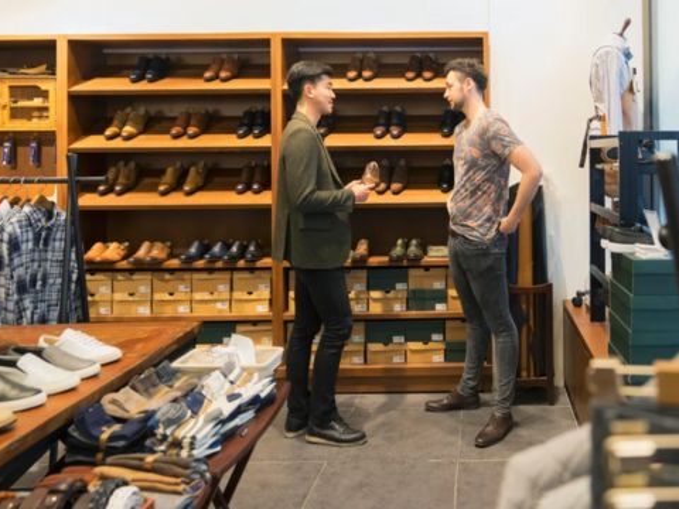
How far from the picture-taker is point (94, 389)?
2.05 m

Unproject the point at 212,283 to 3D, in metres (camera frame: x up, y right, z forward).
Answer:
(-0.16, -0.70, 4.70)

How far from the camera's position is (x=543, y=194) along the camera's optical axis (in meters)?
4.74

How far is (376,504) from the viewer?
122 inches

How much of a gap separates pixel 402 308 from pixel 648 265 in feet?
6.96

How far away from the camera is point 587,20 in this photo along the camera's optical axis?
4.69m

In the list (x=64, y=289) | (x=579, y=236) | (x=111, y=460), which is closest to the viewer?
(x=111, y=460)

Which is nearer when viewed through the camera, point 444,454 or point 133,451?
point 133,451

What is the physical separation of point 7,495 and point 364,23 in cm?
385

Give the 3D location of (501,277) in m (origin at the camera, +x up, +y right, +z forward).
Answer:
(-0.10, 0.70, 3.70)

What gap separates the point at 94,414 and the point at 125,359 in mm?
494

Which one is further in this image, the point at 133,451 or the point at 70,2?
the point at 70,2

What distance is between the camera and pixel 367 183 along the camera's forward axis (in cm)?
373

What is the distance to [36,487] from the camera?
1591mm

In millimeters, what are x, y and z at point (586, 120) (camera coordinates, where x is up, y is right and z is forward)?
(737, 1359, 4737)

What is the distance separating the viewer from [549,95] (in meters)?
4.76

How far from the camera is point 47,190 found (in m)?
5.17

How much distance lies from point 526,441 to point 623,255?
1246mm

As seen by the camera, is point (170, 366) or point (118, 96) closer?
point (170, 366)

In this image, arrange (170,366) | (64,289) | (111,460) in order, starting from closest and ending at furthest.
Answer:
(111,460)
(170,366)
(64,289)

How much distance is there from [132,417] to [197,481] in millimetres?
304

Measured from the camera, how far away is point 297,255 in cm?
360

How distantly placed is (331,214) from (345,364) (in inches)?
51.3
